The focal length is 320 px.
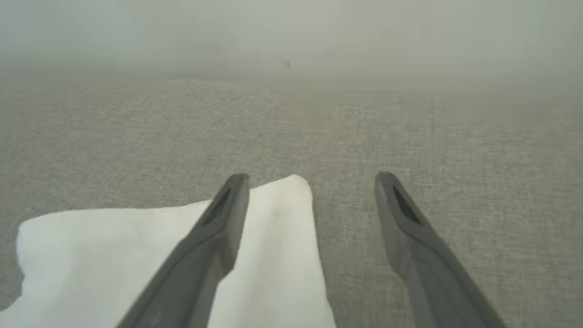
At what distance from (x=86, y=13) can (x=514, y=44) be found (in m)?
0.430

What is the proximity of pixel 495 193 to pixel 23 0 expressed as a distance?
47.3 cm

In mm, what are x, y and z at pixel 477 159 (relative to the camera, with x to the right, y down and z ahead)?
(87, -2, 140)

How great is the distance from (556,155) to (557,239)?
0.048 m

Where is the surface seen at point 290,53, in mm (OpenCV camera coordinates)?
(-1, -116, 328)

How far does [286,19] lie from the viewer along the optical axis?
0.297m

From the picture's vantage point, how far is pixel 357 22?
0.922ft

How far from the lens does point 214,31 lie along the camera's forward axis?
32.9 centimetres

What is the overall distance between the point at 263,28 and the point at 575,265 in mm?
298

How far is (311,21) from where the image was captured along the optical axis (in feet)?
0.959

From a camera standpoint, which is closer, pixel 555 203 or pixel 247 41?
pixel 555 203

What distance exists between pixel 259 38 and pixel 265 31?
0.012 m

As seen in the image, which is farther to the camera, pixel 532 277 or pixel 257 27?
pixel 257 27

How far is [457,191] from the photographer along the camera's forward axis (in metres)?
0.131

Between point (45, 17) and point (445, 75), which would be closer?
point (445, 75)

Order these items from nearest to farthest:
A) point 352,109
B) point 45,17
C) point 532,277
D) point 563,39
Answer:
point 532,277 → point 352,109 → point 563,39 → point 45,17

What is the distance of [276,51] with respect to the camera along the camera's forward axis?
1.088ft

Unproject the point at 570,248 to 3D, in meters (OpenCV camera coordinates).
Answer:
(0.108, 0.033, 0.113)

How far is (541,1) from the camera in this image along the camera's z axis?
22.4 cm

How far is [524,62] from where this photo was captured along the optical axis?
27.1 centimetres

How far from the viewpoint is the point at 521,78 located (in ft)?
0.931

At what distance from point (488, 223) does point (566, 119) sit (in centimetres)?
9.4

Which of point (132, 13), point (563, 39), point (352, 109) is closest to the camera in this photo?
point (352, 109)
